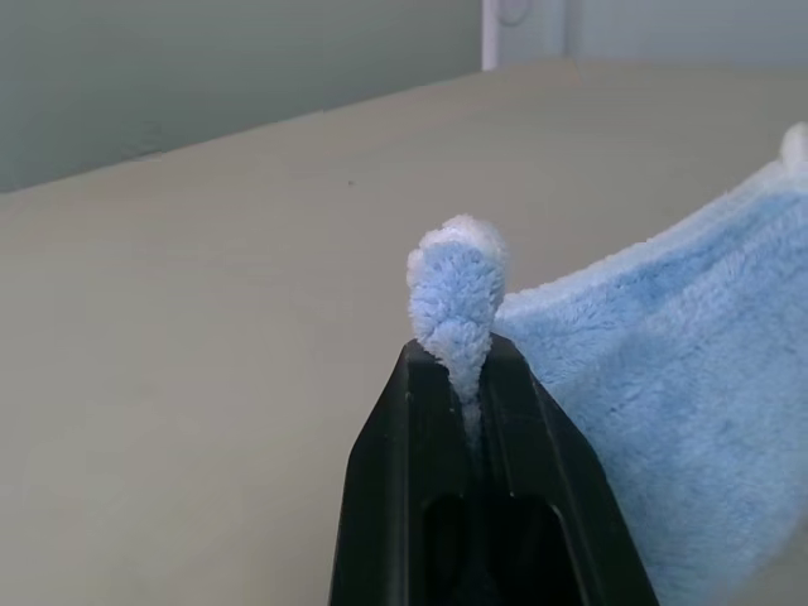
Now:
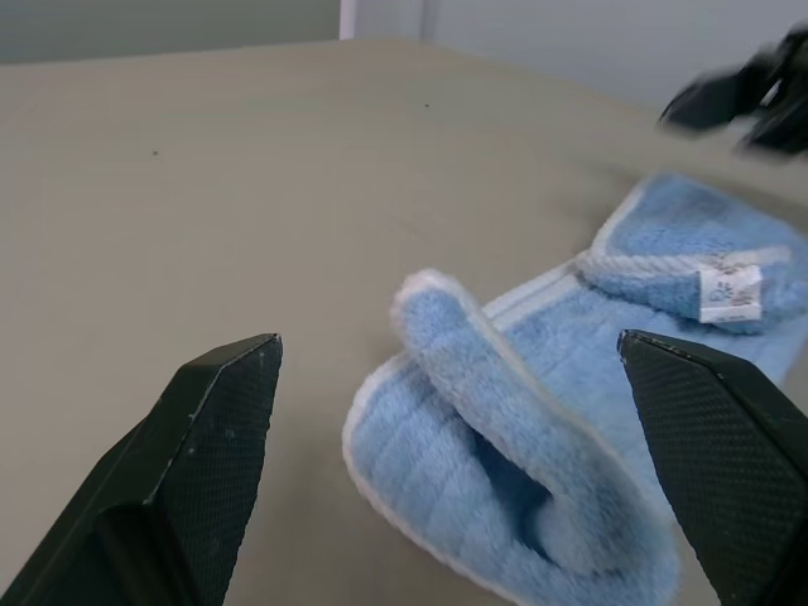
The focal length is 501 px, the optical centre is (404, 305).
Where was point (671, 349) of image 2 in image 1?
on the gripper
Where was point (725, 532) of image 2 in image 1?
on the gripper
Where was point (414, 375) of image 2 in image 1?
moved
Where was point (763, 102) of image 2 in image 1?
out of view
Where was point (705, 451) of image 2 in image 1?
on the gripper
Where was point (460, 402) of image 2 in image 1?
moved
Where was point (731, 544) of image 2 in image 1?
on the gripper
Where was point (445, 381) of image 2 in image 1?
moved
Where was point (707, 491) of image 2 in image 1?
on the gripper
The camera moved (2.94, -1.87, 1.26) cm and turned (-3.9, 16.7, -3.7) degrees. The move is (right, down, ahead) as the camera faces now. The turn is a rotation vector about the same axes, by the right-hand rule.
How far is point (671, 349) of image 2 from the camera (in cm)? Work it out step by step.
In image 1: it moves with the camera, so can't triangulate
Estimated depth ≈ 8.6 cm
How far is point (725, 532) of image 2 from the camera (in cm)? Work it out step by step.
In image 1: it moves with the camera, so can't triangulate
Estimated depth ≈ 7.0 cm
